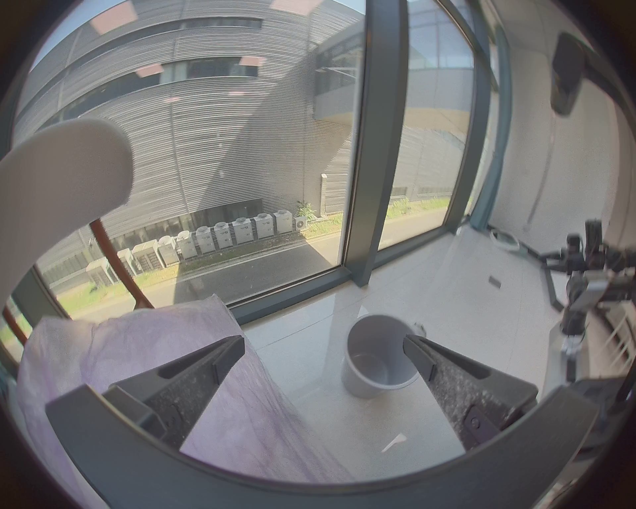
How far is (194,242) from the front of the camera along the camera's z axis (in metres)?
0.515

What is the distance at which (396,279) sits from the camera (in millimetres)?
959

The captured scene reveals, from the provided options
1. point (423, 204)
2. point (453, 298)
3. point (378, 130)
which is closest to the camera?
point (378, 130)

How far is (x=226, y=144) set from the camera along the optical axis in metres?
0.417

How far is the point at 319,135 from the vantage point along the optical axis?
1.790 ft

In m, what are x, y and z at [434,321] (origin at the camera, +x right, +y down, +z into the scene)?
(0.575, 0.330, 0.715)

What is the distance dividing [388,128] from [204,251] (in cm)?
78.3

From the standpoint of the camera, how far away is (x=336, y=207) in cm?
75.3

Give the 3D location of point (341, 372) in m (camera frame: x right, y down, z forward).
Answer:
(0.084, 0.419, 0.538)

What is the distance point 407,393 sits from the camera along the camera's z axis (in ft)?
1.519

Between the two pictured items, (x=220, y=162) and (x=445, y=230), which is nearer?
(x=220, y=162)

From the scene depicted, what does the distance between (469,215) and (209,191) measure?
2.798 metres

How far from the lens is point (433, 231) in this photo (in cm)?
145.0

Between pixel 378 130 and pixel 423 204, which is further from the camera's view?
pixel 423 204

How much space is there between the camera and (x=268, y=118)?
433mm

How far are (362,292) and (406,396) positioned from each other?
0.516 m

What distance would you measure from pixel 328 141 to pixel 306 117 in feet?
0.404

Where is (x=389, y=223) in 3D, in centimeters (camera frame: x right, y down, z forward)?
(45.2, -19.7, 102.3)

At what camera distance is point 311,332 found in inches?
26.36

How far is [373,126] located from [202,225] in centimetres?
70.4

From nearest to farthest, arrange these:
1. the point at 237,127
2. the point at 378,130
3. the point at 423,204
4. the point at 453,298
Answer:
the point at 237,127
the point at 378,130
the point at 453,298
the point at 423,204

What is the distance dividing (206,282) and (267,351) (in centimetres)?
35.6

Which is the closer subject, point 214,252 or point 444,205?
point 214,252
